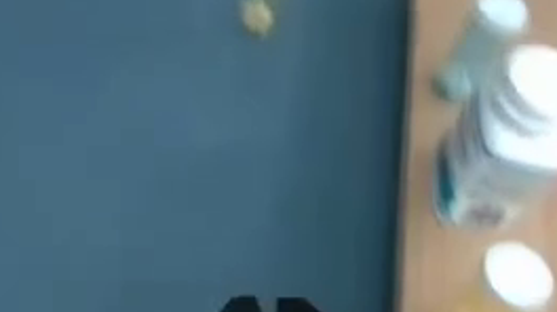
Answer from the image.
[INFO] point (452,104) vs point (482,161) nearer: Point (482,161)
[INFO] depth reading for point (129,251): 13.8 in
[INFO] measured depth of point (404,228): 13.4 in
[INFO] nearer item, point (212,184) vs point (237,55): Point (212,184)
